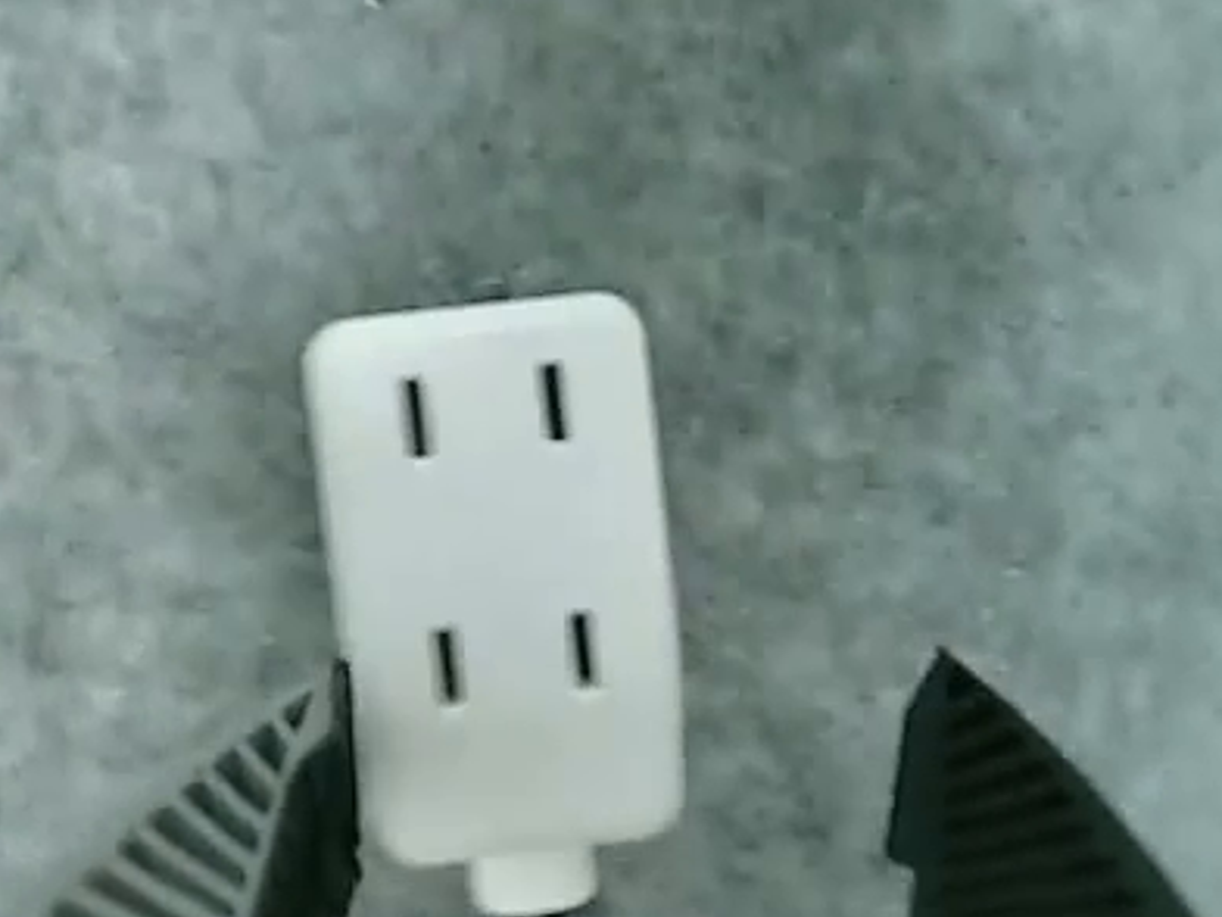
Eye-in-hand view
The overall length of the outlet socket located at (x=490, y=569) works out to 5.7 cm.
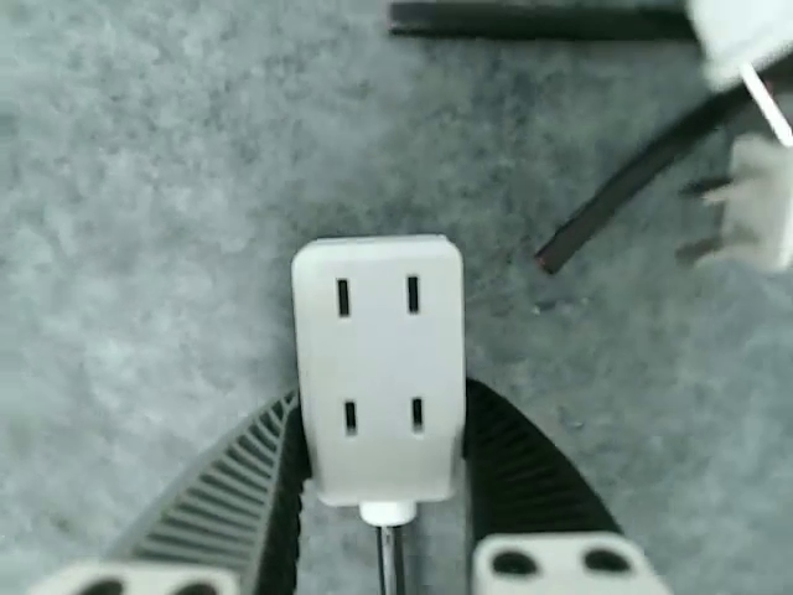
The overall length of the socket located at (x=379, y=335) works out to 4.8 cm.
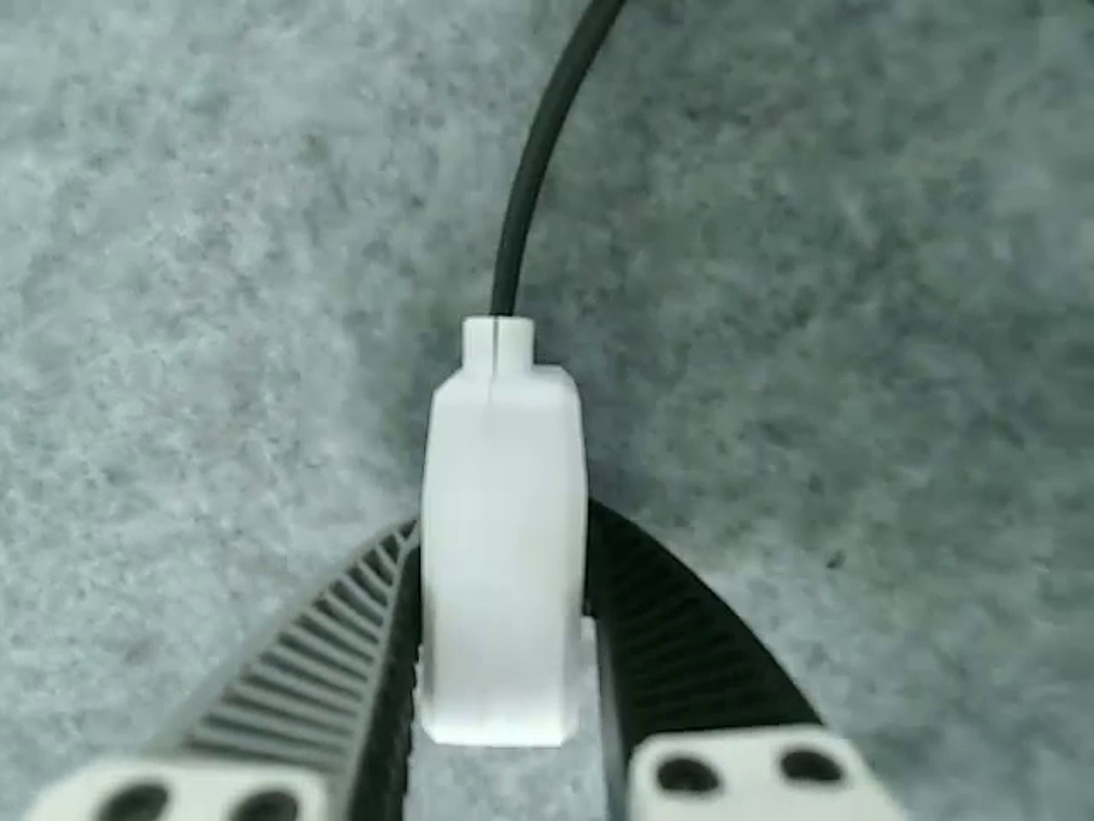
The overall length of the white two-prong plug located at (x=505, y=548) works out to 5.6 cm.
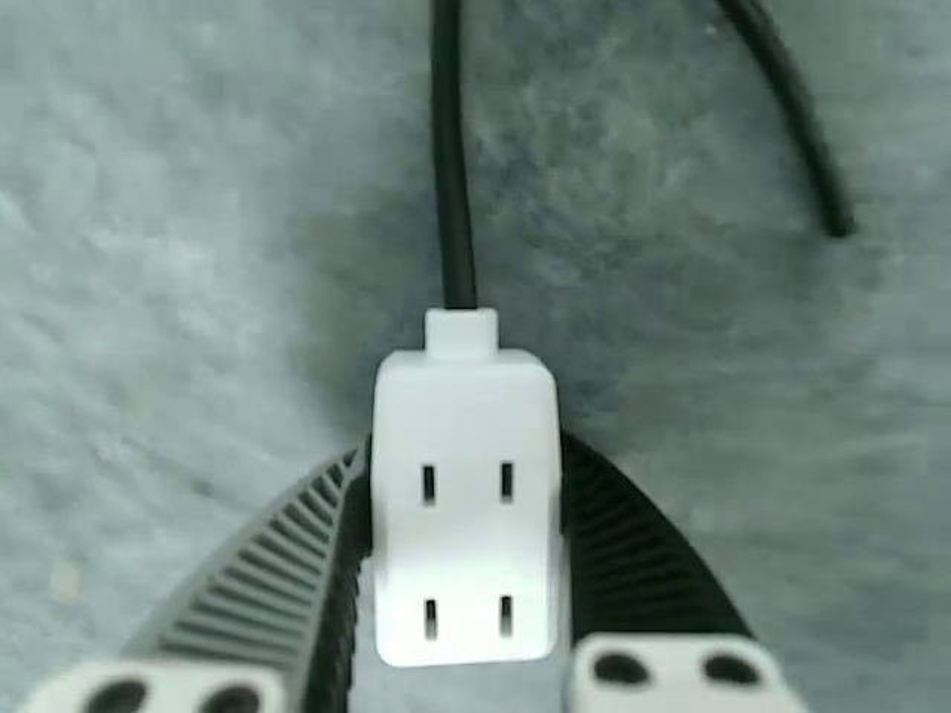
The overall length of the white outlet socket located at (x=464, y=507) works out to 5.3 cm.
